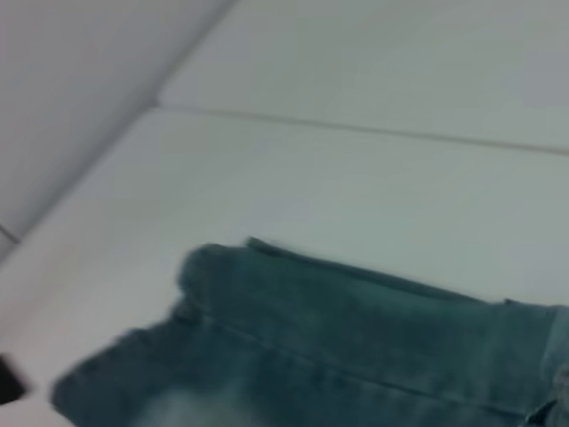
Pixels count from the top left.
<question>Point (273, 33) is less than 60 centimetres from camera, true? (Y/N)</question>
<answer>N</answer>
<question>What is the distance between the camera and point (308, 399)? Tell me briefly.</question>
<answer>That's 48.4 centimetres.</answer>
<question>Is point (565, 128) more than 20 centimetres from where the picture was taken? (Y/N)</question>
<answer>Y</answer>
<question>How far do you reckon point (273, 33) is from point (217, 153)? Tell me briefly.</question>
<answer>Around 16.9 centimetres.</answer>
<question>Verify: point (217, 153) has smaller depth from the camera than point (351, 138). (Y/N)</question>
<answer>N</answer>
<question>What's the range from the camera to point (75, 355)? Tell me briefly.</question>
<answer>Roughly 67.1 centimetres from the viewpoint.</answer>
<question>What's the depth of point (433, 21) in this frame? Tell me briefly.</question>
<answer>The camera is 68.3 centimetres from point (433, 21).</answer>
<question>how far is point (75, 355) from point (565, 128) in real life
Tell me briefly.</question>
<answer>My estimate is 39.9 centimetres.</answer>
